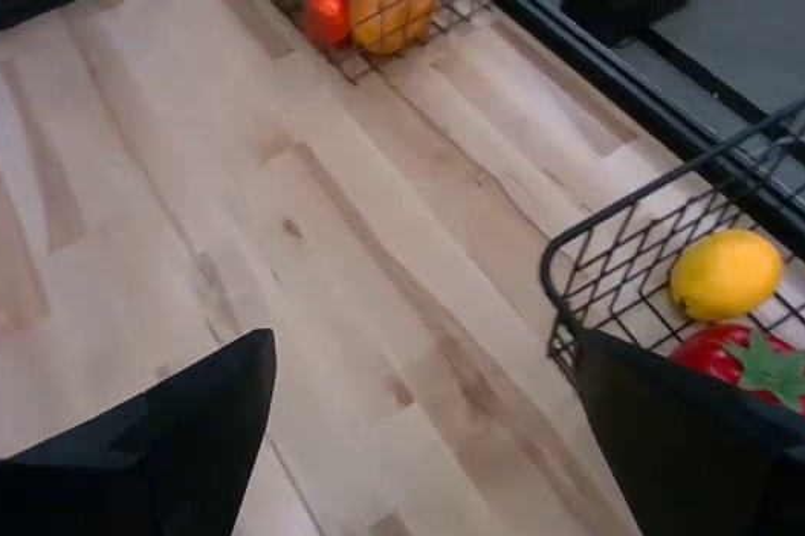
**Question:** Compared with the spot now at the image centre, does the yellow toy lemon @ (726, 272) slip out of the picture earlier or later when the camera turns left?
**Answer:** Earlier.

**Question:** Scanning this image right to left, as in Arabic, would you reach the yellow toy lemon before or after the centre?
**Answer:** Before.

**Question:** Would you disagree or agree with calling it a mistake to say the red tomato @ (737, 353) is right of the gripper from the camera's view?
**Answer:** Disagree.

